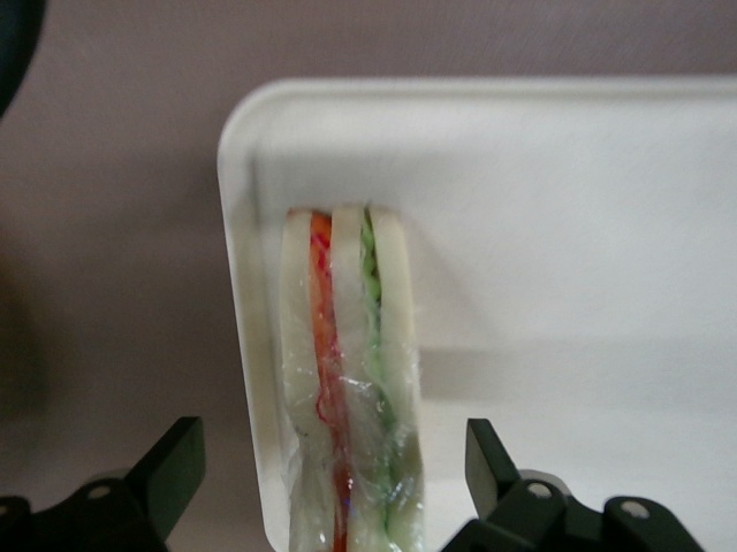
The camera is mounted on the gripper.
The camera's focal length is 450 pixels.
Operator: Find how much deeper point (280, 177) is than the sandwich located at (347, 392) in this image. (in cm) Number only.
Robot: 3.5
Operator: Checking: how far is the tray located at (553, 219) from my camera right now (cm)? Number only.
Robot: 17.8
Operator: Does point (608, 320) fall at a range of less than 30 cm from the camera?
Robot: yes
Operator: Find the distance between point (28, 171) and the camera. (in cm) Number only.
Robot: 20.5
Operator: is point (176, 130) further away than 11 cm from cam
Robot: yes
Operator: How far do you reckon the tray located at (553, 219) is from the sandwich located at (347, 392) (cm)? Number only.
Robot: 10.6
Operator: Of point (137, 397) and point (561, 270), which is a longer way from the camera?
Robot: point (137, 397)
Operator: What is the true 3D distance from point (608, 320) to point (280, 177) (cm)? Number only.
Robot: 15.2
